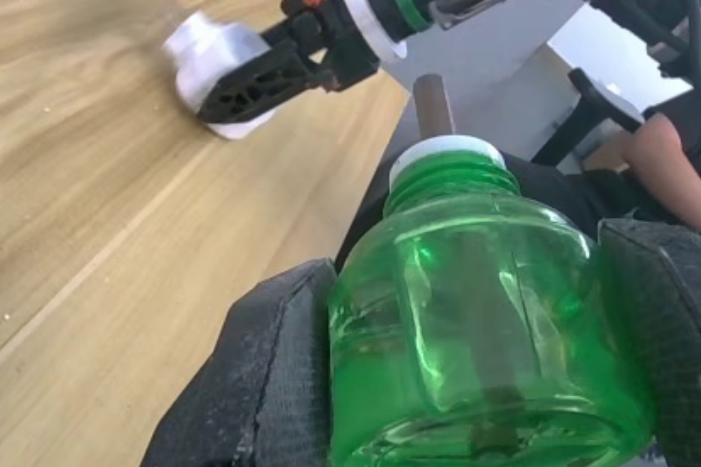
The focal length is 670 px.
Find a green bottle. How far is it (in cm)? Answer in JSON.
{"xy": [486, 386], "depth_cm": 7.2}
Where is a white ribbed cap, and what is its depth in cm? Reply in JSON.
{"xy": [441, 144], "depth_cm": 11.6}
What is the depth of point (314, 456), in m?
0.074
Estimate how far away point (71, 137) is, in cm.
32.6
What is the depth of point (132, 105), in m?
0.369
